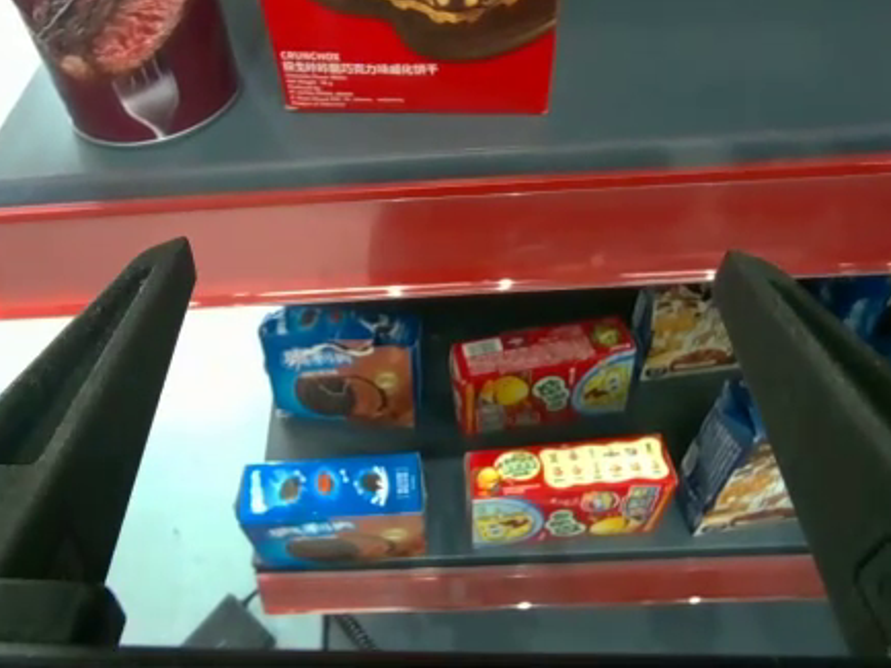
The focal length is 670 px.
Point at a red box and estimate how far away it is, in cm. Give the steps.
Position in the image: (545, 368)
Edge pixels: (454, 390), (633, 361)
Span in pixels = sqrt((633 - 454)^2 + (390 - 361)^2) = 181 px
True span ≈ 14.1 cm
Depth = focal length * true span / span in pixels = 670 * 14.1 / 181 = 52.2 cm
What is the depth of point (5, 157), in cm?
22.8
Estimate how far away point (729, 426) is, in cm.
43.1
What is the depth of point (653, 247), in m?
0.22
